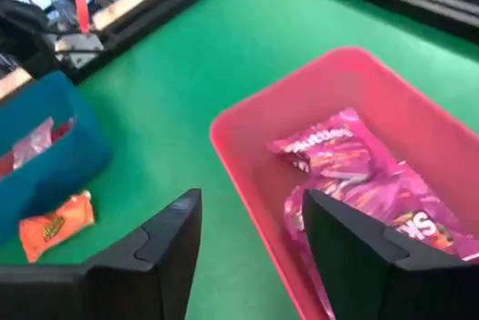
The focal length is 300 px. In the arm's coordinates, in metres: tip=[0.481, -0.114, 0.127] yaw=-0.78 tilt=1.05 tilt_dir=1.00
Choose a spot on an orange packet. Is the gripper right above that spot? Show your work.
Orange packet: at (56, 226)
Where the gripper would land: (306, 281)
Gap right in the picture: about -0.226 m
Gap up in the picture: about 0.065 m
Picture right, in the arm's axes = (cos(yaw), sin(yaw)) = (cos(-0.78), sin(-0.78)) = (0.711, -0.703)
Picture up, in the arm's axes = (-sin(yaw), cos(yaw)) = (0.703, 0.711)
Move = gap right * picture right + gap up * picture up = -0.226 * (0.711, -0.703) + 0.065 * (0.703, 0.711) = (-0.115, 0.205) m
New position = tip + move = (0.481, -0.114) + (-0.115, 0.205) = (0.366, 0.091) m
Length of the move = sqrt((-0.115)^2 + 0.205^2) = 0.235 m
Lined up (within 0.02 m)? 0.235 >= 0.02, so no
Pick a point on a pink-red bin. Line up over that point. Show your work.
Pink-red bin: at (242, 137)
Where the gripper would land: (306, 281)
Gap right in the picture: about -0.029 m
Gap up in the picture: about 0.102 m
Picture right, in the arm's axes = (cos(yaw), sin(yaw)) = (cos(-0.78), sin(-0.78)) = (0.711, -0.703)
Picture up, in the arm's axes = (-sin(yaw), cos(yaw)) = (0.703, 0.711)
Move = gap right * picture right + gap up * picture up = -0.029 * (0.711, -0.703) + 0.102 * (0.703, 0.711) = (0.051, 0.093) m
New position = tip + move = (0.481, -0.114) + (0.051, 0.093) = (0.532, -0.021) m
Length of the move = sqrt(0.051^2 + 0.093^2) = 0.106 m
Lined up already (within 0.02 m)? 0.106 >= 0.02, so no
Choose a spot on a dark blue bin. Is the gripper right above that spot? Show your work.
Dark blue bin: at (24, 174)
Where the gripper would land: (306, 281)
Gap right in the picture: about -0.238 m
Gap up in the picture: about 0.101 m
Picture right, in the arm's axes = (cos(yaw), sin(yaw)) = (cos(-0.78), sin(-0.78)) = (0.711, -0.703)
Picture up, in the arm's axes = (-sin(yaw), cos(yaw)) = (0.703, 0.711)
Move = gap right * picture right + gap up * picture up = -0.238 * (0.711, -0.703) + 0.101 * (0.703, 0.711) = (-0.098, 0.239) m
New position = tip + move = (0.481, -0.114) + (-0.098, 0.239) = (0.383, 0.125) m
Length of the move = sqrt((-0.098)^2 + 0.239^2) = 0.258 m
Lined up (within 0.02 m)? 0.258 >= 0.02, so no
